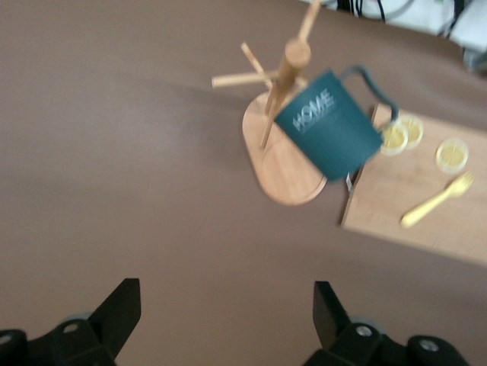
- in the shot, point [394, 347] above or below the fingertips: below
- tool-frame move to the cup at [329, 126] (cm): right by 9.1 / up by 10.9 / forward by 13.2
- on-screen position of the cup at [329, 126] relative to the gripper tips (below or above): above
